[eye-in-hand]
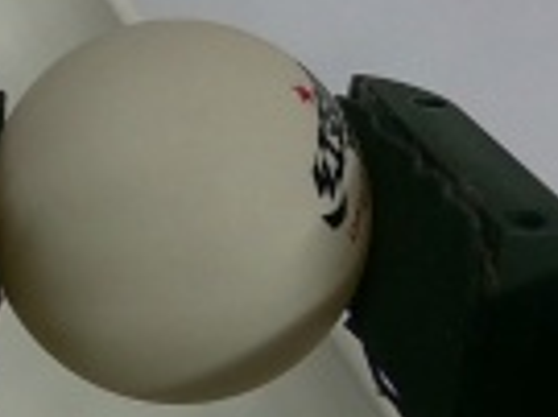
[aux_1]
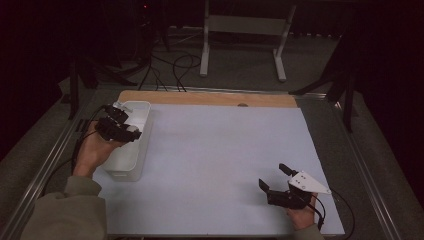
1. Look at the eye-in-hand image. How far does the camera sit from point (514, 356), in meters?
0.082 m
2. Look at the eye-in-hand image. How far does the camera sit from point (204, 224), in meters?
0.084 m
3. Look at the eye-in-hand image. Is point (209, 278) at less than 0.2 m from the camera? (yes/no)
Yes
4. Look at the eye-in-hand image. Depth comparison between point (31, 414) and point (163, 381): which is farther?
Point (31, 414)
